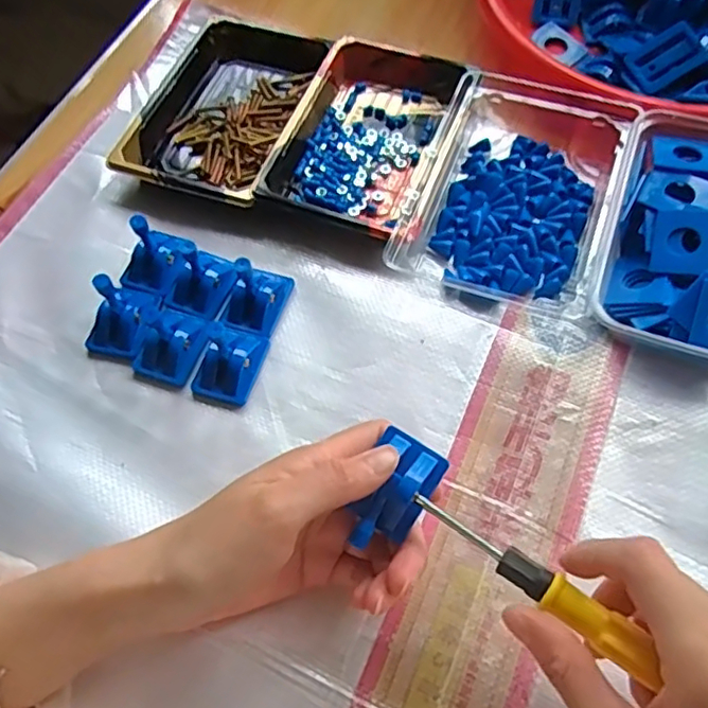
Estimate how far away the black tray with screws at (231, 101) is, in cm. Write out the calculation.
Edge pixels: (257, 25), (175, 189)
Physical size ≈ 13.2 cm
Size in the image = √((257 - 175)² + (189 - 25)²) = 183 px
Focal length ≈ 660 px
Distance = focal length · physical size / size in the image = 660 · 13.2 / 183 = 47.6 cm
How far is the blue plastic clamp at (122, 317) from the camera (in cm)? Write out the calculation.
Edge pixels: (128, 288), (99, 357)
Physical size ≈ 4.3 cm
Size in the image = √((128 - 99)² + (357 - 288)²) = 75 px
Distance = focal length · physical size / size in the image = 660 · 4.3 / 75 = 37.8 cm
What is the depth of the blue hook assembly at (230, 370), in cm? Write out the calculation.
Edge pixels: (242, 331), (217, 404)
Physical size ≈ 4.5 cm
Size in the image = √((242 - 217)² + (404 - 331)²) = 77 px
Distance = focal length · physical size / size in the image = 660 · 4.5 / 77 = 38.6 cm
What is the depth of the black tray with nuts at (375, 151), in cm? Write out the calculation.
Edge pixels: (399, 49), (326, 217)
Physical size ≈ 12.6 cm
Size in the image = √((399 - 326)² + (217 - 49)²) = 183 px
Distance = focal length · physical size / size in the image = 660 · 12.6 / 183 = 45.4 cm
